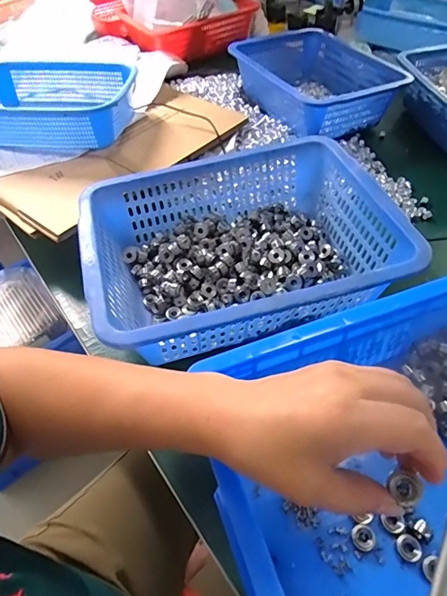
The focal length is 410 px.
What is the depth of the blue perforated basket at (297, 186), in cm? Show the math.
Endpoints: (92, 328), (429, 243)
True size ≈ 42.7 cm
Size in pixels = √((429 − 92)² + (328 − 243)²) = 348 px
Depth = focal length × true size / size in pixels = 410 × 42.7 / 348 = 50.3 cm
